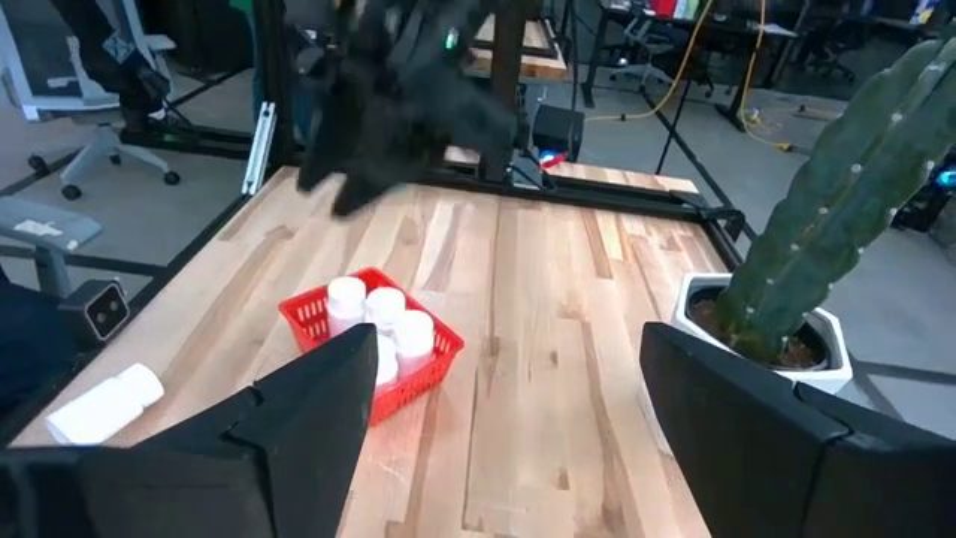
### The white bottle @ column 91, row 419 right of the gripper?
no

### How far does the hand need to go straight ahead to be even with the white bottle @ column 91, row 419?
209 millimeters

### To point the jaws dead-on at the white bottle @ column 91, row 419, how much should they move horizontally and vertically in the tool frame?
305 millimeters to the left, 184 millimeters down

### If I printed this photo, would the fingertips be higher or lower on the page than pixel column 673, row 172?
lower

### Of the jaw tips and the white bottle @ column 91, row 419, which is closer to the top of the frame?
the jaw tips

